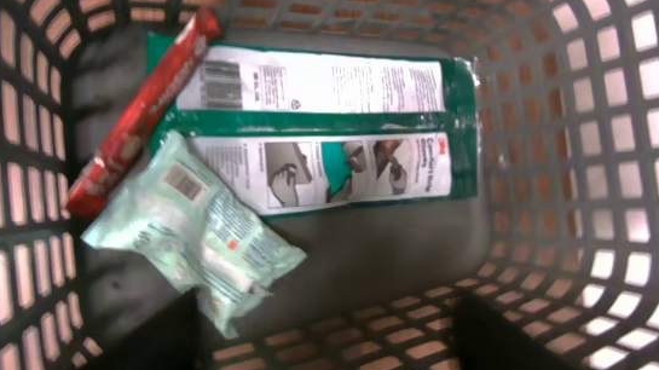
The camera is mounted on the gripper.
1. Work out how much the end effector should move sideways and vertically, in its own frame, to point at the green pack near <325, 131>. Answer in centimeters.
right by 0.1 centimeters / down by 4.3 centimeters
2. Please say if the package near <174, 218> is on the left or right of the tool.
left
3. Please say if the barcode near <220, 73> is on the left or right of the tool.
left
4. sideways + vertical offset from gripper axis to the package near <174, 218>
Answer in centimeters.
left by 9.8 centimeters / down by 6.9 centimeters
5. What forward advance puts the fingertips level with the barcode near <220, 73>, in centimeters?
around 22.5 centimeters
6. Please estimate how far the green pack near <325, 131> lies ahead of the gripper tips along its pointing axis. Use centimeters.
around 23.6 centimeters
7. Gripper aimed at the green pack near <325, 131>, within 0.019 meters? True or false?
false
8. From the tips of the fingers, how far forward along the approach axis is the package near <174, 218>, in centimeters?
around 14.5 centimeters
